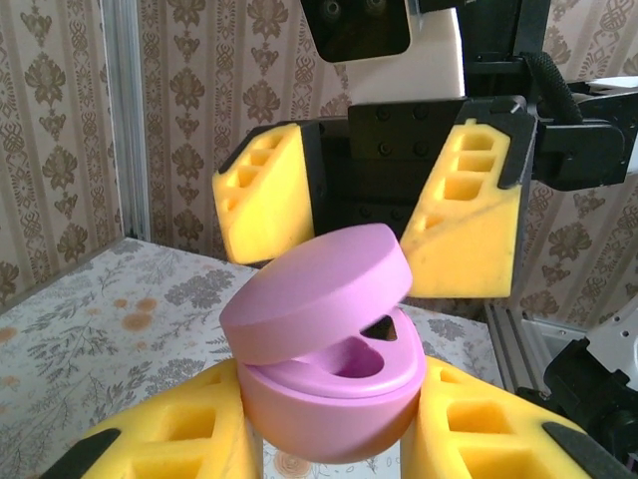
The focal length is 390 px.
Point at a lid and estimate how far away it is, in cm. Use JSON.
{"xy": [331, 286], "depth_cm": 6.9}
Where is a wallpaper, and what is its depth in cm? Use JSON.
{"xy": [58, 190], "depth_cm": 63.2}
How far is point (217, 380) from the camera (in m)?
0.08
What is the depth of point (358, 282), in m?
0.07
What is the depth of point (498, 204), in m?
0.10
